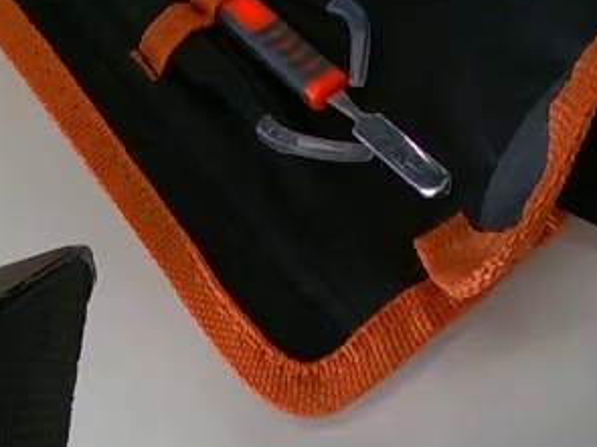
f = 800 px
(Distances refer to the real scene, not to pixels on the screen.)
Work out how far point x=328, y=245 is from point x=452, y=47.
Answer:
4.8 cm
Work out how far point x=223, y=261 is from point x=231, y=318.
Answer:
1.3 cm
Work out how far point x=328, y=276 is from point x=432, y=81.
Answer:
4.5 cm
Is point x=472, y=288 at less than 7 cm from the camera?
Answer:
no
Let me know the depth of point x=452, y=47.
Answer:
16.1 cm
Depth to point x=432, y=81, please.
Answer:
16.0 cm
